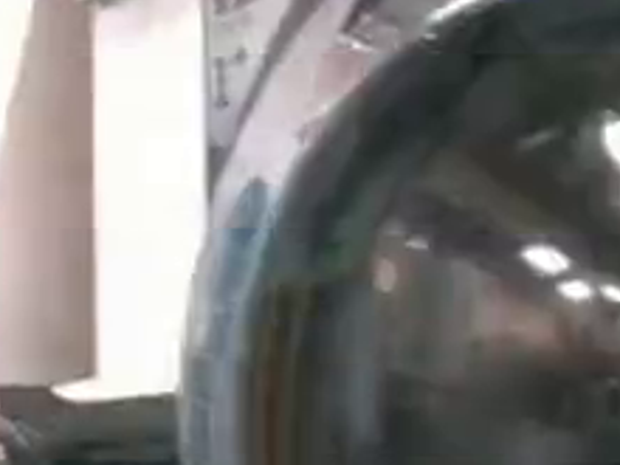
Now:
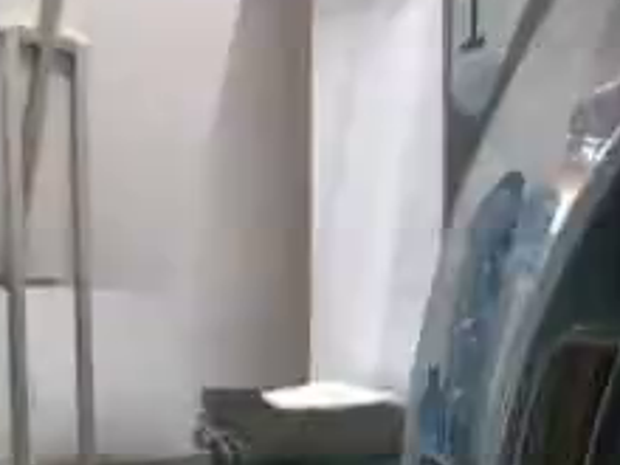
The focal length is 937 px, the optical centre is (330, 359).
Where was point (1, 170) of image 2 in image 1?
out of view
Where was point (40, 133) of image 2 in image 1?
out of view
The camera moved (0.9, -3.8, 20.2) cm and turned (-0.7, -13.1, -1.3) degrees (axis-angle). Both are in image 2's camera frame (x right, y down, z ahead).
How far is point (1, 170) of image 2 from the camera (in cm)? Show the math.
Match in image 1: out of view, so can't triangulate
Estimated depth ≈ 134.3 cm
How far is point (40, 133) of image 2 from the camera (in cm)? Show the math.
Match in image 1: out of view, so can't triangulate
Estimated depth ≈ 137.8 cm
